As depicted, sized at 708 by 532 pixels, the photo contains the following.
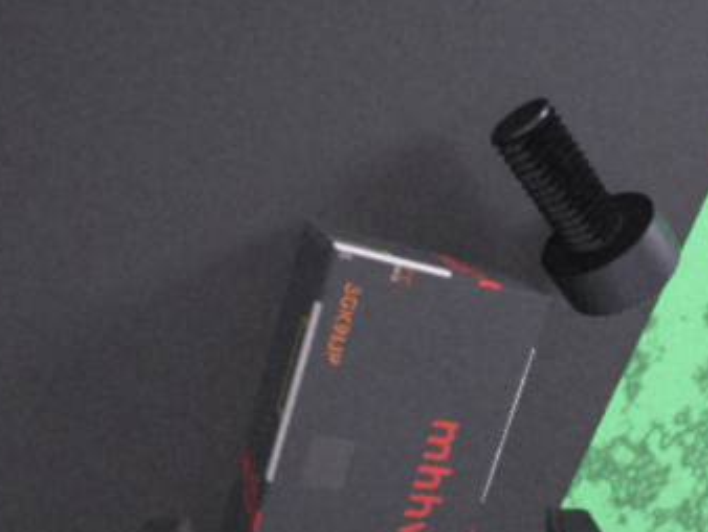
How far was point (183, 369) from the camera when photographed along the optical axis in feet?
0.475

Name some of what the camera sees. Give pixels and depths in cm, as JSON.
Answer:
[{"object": "bolt", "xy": [587, 223], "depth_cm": 13.8}]

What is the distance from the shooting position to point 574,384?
17.3cm

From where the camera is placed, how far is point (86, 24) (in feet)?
0.411

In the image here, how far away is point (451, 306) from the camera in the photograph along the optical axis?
12.2cm

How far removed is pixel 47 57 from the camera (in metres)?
0.125

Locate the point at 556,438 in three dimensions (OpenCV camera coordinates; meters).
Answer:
(0.061, 0.051, 0.176)

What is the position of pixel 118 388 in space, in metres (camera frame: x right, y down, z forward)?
(-0.052, 0.028, 0.142)

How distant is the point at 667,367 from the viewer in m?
0.183

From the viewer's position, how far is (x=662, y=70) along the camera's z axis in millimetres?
158

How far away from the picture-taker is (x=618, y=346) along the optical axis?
0.572ft
